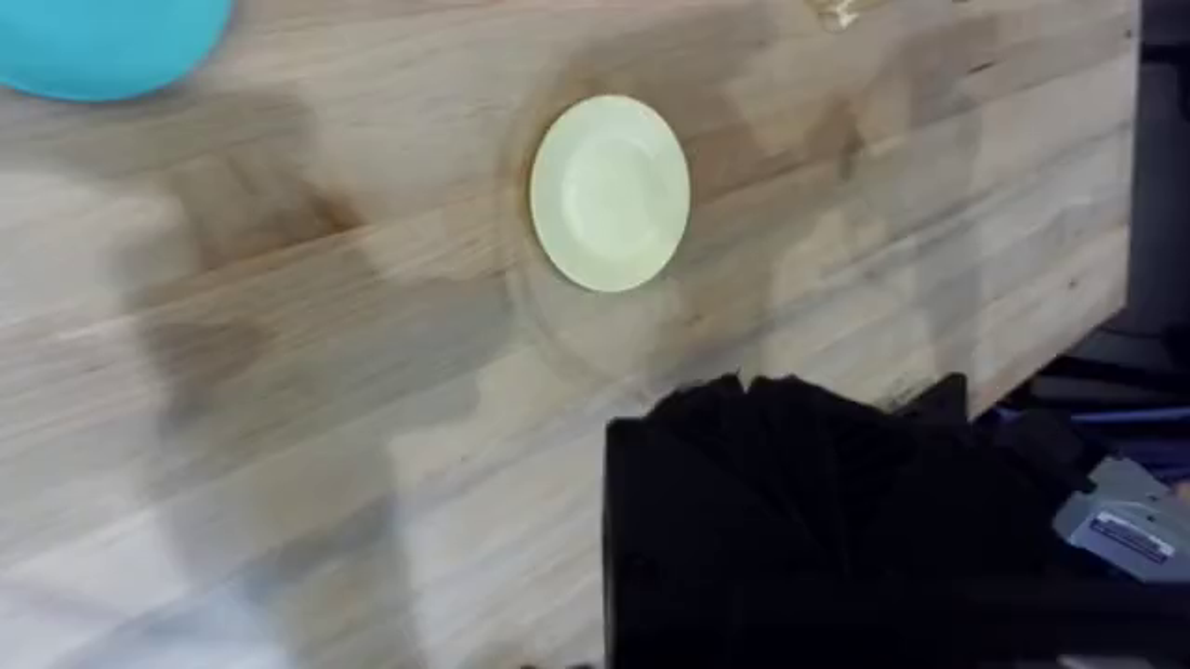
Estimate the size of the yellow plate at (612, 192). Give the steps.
True span ≈ 11.6 cm
Edges: (609, 95), (609, 292)
Span in the image = 292 − 95 = 197 px
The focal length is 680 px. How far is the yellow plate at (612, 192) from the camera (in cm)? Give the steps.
Distance = focal length × true span ÷ span in the image = 680 × 11.6 ÷ 197 = 40.0 cm
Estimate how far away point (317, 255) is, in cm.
32.4
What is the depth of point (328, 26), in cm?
31.4
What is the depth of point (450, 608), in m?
0.39
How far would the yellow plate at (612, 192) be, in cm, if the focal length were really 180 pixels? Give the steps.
Distance = focal length × true span ÷ span in the image = 180 × 11.6 ÷ 197 = 10.6 cm
